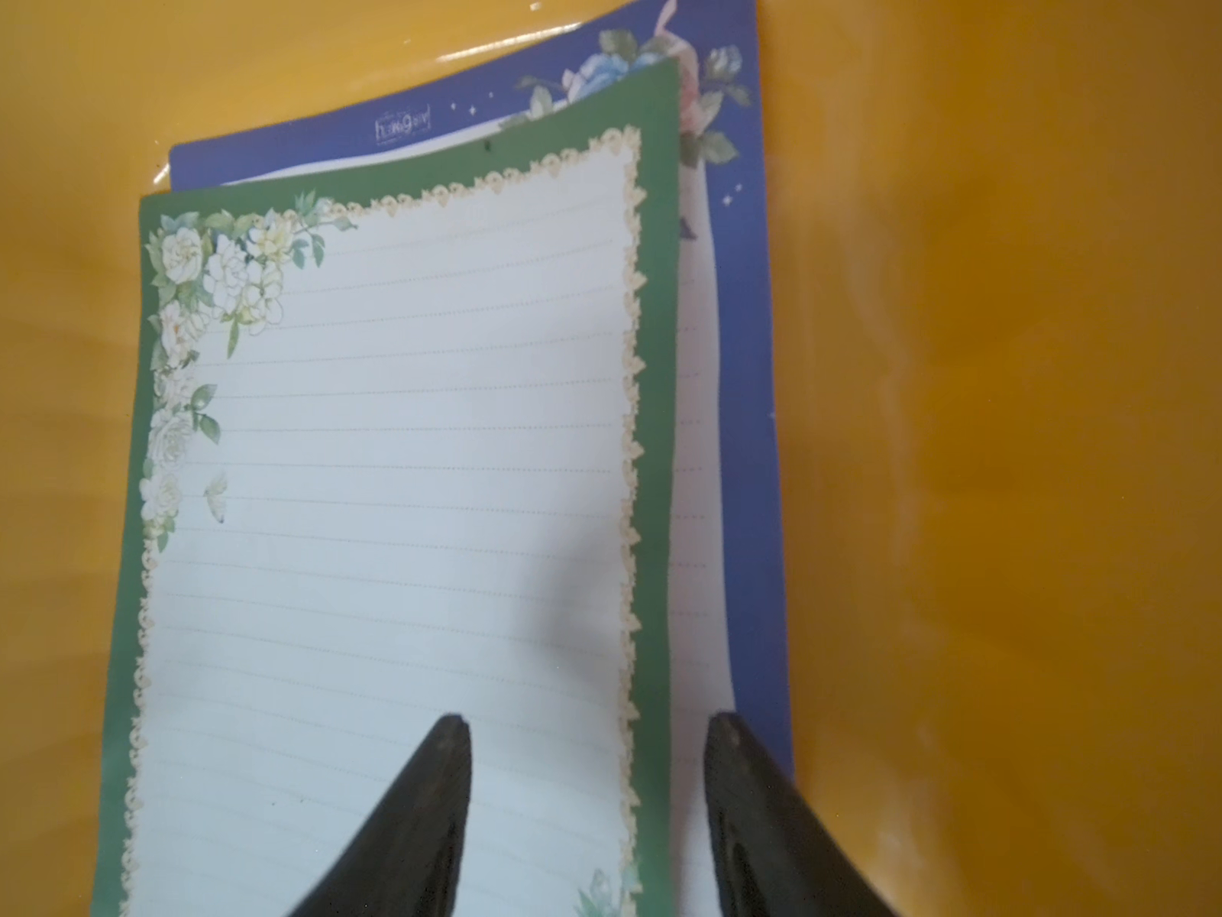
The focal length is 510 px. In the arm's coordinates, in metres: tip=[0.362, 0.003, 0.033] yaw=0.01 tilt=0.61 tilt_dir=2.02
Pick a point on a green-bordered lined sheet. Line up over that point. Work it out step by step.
Green-bordered lined sheet: at (392, 476)
Going straight down, the gripper lands at: (595, 717)
Error right in the image ≈ -0.053 m
Error up in the image ≈ 0.049 m
Image right, in the arm's axes = (cos(yaw), sin(yaw)) = (cos(0.01), sin(0.01)) = (1.000, 0.010)
Image up, in the arm's axes = (-sin(yaw), cos(yaw)) = (-0.010, 1.000)
Move = error right * image right + error up * image up = -0.053 * (1.000, 0.010) + 0.049 * (-0.010, 1.000) = (-0.053, 0.048) m
New position = tip + move = (0.362, 0.003) + (-0.053, 0.048) = (0.309, 0.051) m
Length of the move = sqrt((-0.053)^2 + 0.048^2) = 0.072 m
Lined up to begin with (within 0.02 m)? 0.072 >= 0.02, so no
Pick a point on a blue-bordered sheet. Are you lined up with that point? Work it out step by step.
Blue-bordered sheet: at (750, 318)
Going straight down, the gripper lands at: (595, 717)
Error right in the image ≈ 0.032 m
Error up in the image ≈ 0.077 m
Image right, in the arm's axes = (cos(yaw), sin(yaw)) = (cos(0.01), sin(0.01)) = (1.000, 0.010)
Image up, in the arm's axes = (-sin(yaw), cos(yaw)) = (-0.010, 1.000)
Move = error right * image right + error up * image up = 0.032 * (1.000, 0.010) + 0.077 * (-0.010, 1.000) = (0.031, 0.077) m
New position = tip + move = (0.362, 0.003) + (0.031, 0.077) = (0.393, 0.080) m
Length of the move = sqrt(0.031^2 + 0.077^2) = 0.083 m
Lined up (within 0.02 m)? 0.083 >= 0.02, so no
